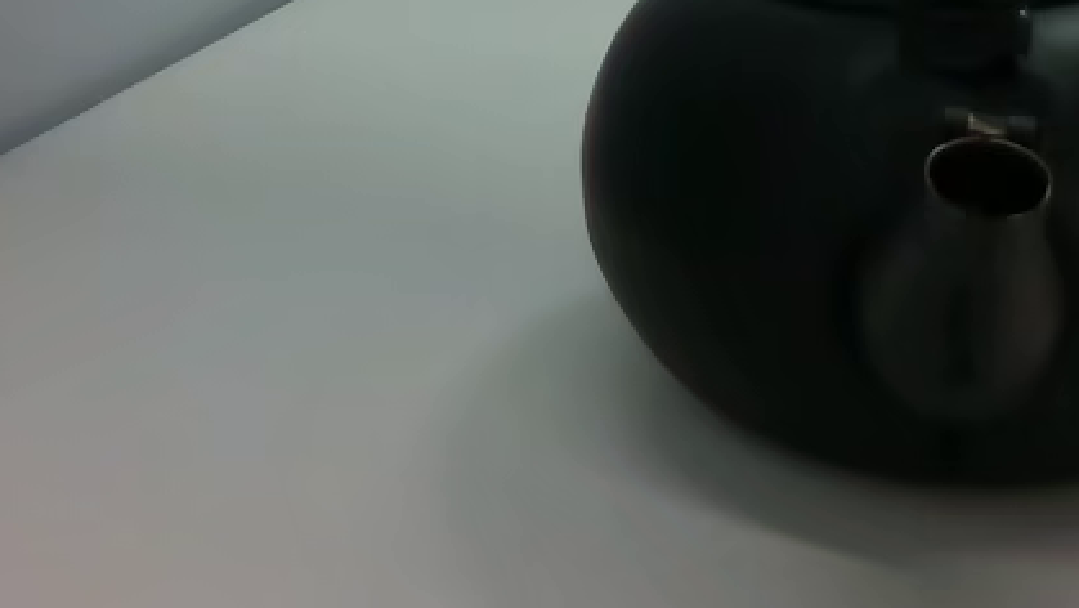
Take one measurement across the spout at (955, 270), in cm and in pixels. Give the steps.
Real size ≈ 2.6 cm
Opposite edges: (895, 237), (1059, 328)
Size in the image = √((1059 - 895)² + (328 - 237)²) = 188 px
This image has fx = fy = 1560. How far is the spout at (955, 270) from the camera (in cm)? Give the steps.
Distance = focal length · real size / size in the image = 1560 · 2.6 / 188 = 21.6 cm
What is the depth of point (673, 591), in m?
0.261
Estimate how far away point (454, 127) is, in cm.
46.7
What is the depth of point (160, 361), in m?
0.355
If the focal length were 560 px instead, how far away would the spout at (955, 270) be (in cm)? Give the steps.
Distance = focal length · real size / size in the image = 560 · 2.6 / 188 = 7.7 cm
